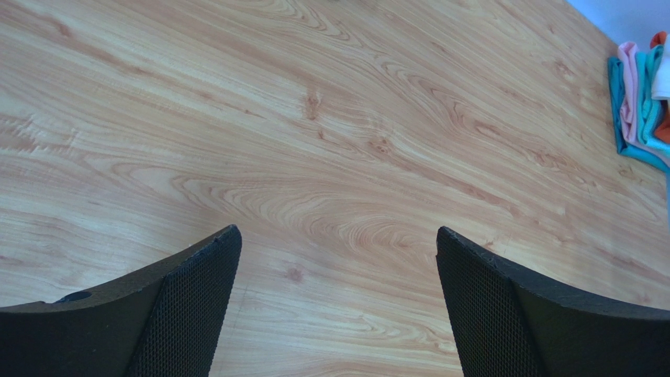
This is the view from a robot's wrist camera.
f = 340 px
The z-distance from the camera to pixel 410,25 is 43.5 cm.
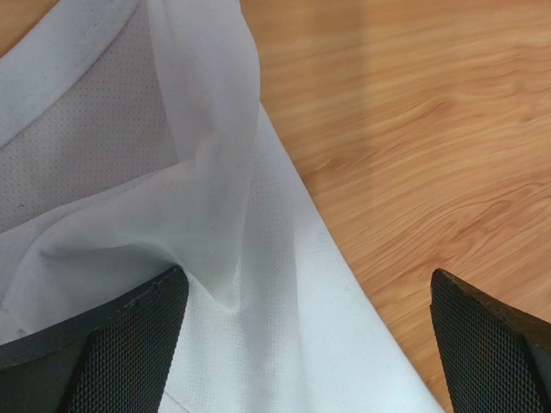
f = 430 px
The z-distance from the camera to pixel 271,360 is 18.8 cm.
